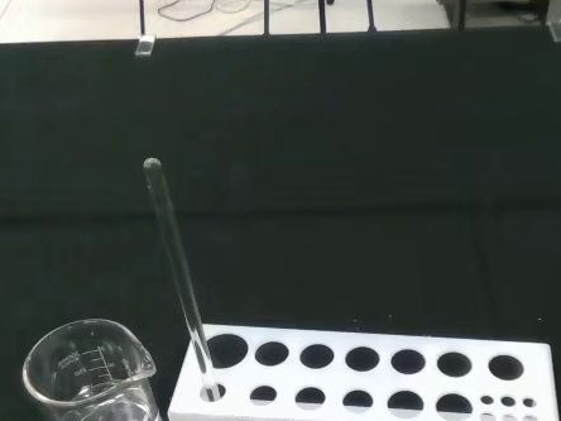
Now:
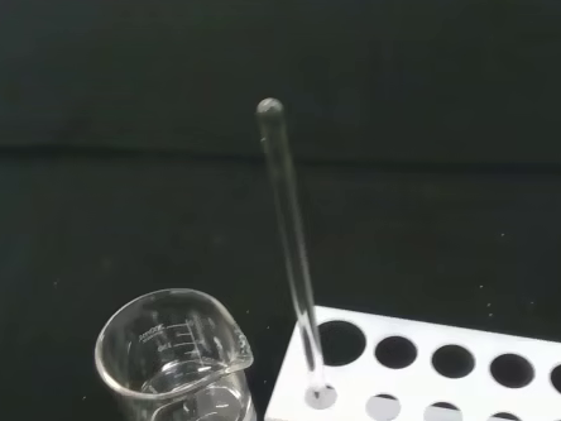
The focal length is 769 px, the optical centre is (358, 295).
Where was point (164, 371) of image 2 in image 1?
[83, 393]
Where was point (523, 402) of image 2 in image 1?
[371, 381]
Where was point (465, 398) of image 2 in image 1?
[327, 382]
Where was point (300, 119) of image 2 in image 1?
[189, 181]
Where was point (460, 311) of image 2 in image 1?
[332, 328]
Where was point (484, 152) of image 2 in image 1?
[347, 199]
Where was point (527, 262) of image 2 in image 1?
[385, 284]
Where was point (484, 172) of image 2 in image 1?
[347, 215]
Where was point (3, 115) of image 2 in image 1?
out of view
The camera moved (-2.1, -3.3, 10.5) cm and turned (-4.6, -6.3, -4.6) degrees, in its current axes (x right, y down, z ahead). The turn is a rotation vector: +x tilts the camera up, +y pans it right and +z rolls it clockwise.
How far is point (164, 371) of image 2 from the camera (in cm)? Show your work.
Match in image 1: (83, 393)
Lens distortion: small
Without the rotation = (83, 393) rotated by (4.6, 6.3, 4.6) degrees = (172, 310)
Parallax in y = 310 - 371 = -61 px
Pixels from centre = 310 - 295 = 15 px
Depth = (focal length × move down - pixels from centre × move ahead) / parallax = (769 × (-3.3) - 15 × 10.5) / (-61) = (-2537.7 - 157.5) / (-61) = -2695.2 / (-61) = 44.2 cm
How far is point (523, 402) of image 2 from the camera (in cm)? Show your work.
Match in image 1: (371, 381)
Lens distortion: small
Without the rotation = (371, 381) rotated by (4.6, 6.3, 4.6) degrees = (451, 323)
Parallax in y = 323 - 402 = -79 px
Pixels from centre = 323 - 295 = 28 px
Depth = (focal length × move down - pixels from centre × move ahead) / parallax = (769 × (-3.3) - 28 × 10.5) / (-79) = (-2537.7 - 294) / (-79) = -2831.7 / (-79) = 35.8 cm
